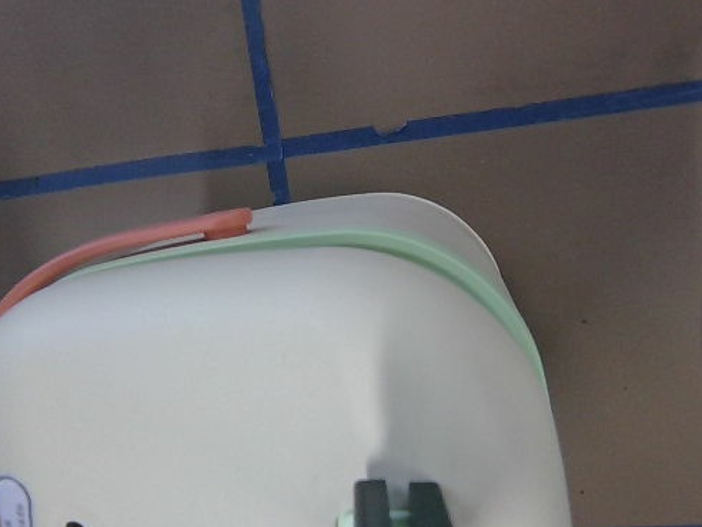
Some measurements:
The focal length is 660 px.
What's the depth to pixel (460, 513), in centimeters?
17.9 cm
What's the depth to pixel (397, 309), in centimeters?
17.8 cm
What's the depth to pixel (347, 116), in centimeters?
33.9 cm
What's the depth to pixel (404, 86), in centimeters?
33.2 cm
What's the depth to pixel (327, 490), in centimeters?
18.0 cm
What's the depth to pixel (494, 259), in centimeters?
34.2 cm
